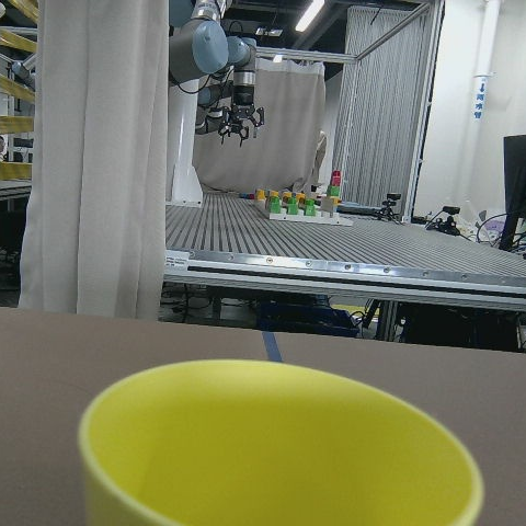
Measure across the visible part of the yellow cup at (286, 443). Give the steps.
Actual size ≈ 8.8 cm
Endpoints: (79, 443), (460, 443)
Size in the image = 460 - 79 = 381 px
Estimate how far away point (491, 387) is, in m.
0.374
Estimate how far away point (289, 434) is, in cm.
16.0
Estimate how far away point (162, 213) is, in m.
1.011
